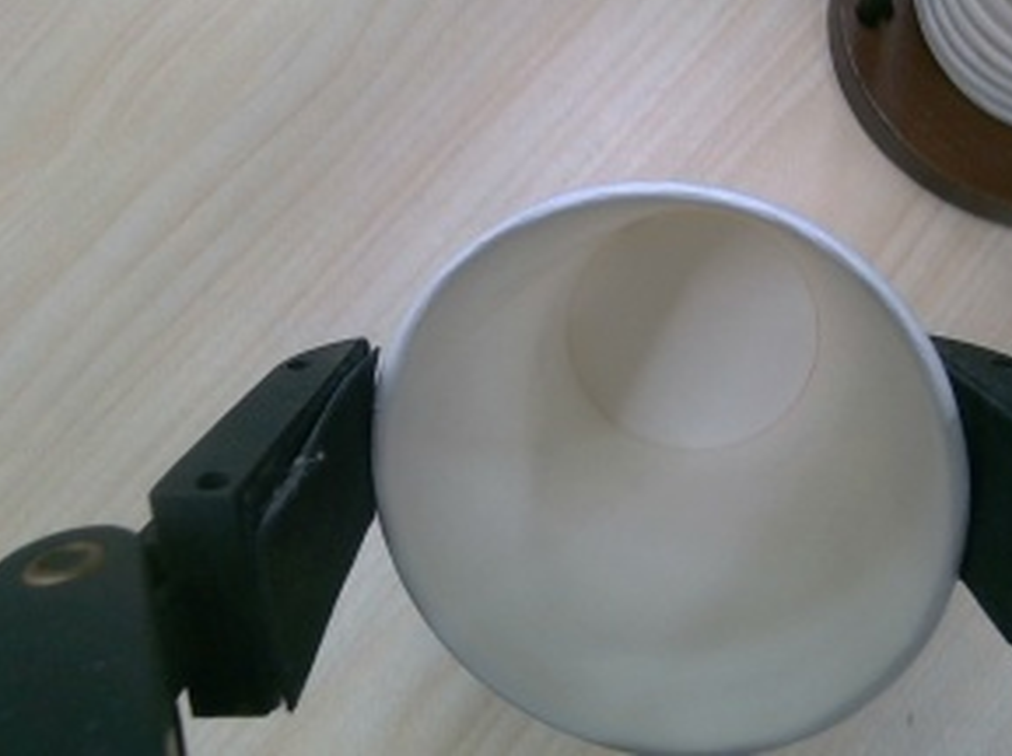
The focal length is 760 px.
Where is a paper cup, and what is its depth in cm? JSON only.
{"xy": [674, 477], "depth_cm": 11.9}
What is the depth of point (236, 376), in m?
0.18
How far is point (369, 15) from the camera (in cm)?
19.7
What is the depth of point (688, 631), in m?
0.09
